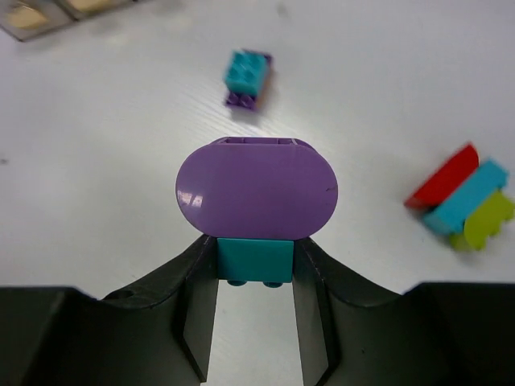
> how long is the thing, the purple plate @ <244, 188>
6.0 cm
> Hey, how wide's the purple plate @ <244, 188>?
3.9 cm
